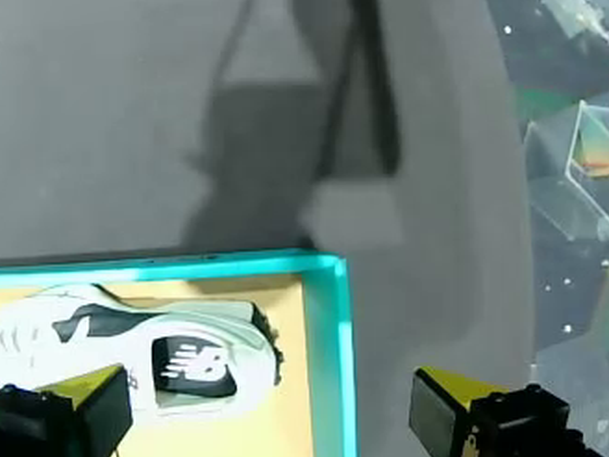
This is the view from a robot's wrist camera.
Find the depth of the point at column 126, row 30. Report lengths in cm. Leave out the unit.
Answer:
35.3
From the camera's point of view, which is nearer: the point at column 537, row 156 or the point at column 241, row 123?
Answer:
point at column 241, row 123
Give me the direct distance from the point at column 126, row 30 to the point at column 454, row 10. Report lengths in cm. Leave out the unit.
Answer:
39.3
